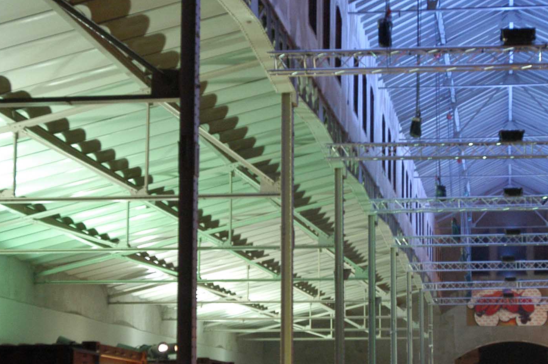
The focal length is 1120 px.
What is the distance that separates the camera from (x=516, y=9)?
25995 mm

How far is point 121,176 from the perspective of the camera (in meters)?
22.5

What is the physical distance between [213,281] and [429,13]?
11.1 m

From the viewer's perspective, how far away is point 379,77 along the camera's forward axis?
98.9 feet

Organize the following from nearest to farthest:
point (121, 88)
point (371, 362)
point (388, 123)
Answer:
1. point (121, 88)
2. point (371, 362)
3. point (388, 123)

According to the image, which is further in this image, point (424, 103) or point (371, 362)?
point (424, 103)

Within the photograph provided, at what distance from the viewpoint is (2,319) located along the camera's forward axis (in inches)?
1112

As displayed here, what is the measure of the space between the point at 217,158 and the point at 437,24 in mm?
7649

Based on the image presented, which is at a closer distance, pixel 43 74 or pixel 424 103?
pixel 43 74

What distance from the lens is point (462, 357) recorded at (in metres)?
52.7

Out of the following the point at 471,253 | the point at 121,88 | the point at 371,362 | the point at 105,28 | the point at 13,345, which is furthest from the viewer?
the point at 471,253

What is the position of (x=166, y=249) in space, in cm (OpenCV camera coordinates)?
(-227, 143, 2385)

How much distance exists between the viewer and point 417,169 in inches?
1729

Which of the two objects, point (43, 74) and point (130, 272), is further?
point (130, 272)

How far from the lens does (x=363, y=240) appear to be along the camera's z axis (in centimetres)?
3613

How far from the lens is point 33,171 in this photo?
70.9ft

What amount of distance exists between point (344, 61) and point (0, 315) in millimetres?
11349

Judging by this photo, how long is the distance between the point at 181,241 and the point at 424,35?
18684 mm

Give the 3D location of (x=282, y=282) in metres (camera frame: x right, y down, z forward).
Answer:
(0.12, 1.44, 16.00)

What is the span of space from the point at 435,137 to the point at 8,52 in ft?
79.7

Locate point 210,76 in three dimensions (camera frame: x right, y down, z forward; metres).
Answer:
(-1.02, -1.70, 18.18)

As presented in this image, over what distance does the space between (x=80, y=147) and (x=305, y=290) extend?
23.2 meters

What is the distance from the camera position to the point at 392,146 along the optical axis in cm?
2122
